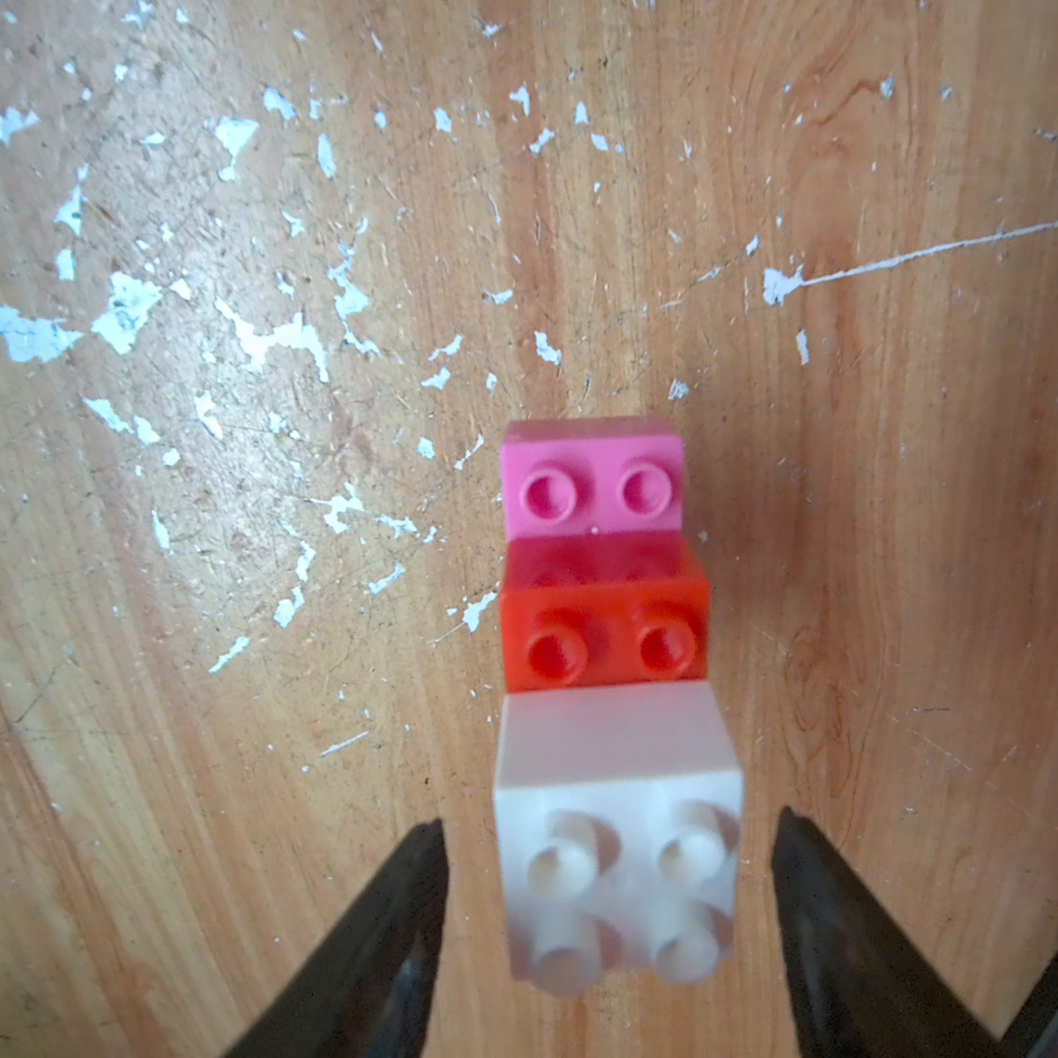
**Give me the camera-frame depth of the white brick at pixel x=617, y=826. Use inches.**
3.0 in

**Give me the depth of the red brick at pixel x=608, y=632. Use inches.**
3.6 in

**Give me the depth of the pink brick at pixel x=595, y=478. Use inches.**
4.0 in

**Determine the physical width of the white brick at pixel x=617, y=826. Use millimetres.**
31 mm

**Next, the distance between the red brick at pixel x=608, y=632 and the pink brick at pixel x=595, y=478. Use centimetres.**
2.6 cm

